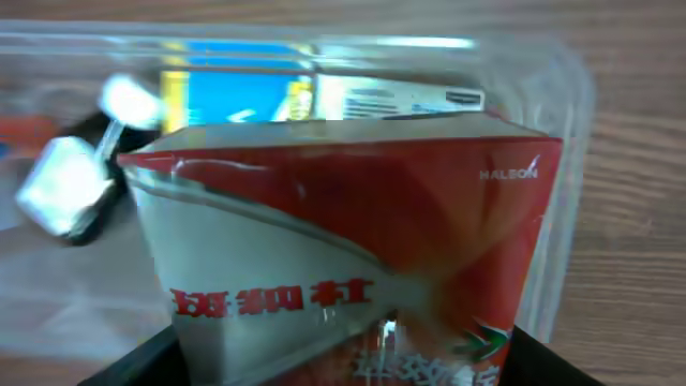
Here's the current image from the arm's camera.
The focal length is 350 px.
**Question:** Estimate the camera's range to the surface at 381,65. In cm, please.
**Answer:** 20.5cm

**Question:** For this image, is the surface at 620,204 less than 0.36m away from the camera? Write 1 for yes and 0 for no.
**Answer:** 1

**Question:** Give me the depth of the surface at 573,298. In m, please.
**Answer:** 0.221m

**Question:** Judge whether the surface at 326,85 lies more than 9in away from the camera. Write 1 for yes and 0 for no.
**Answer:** 0

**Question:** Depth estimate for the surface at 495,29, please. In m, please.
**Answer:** 0.195m

